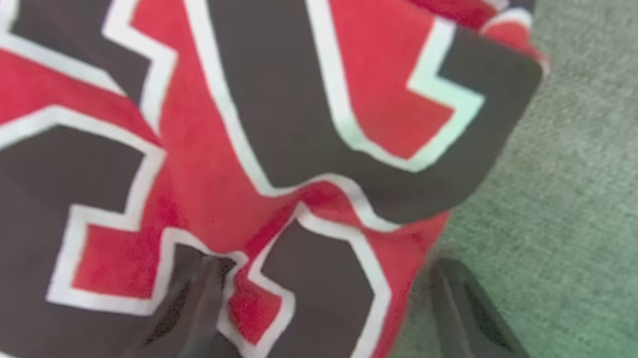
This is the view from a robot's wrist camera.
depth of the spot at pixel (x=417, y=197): 7.9 cm
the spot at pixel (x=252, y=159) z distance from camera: 8.0 cm
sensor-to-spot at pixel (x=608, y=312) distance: 8.9 cm
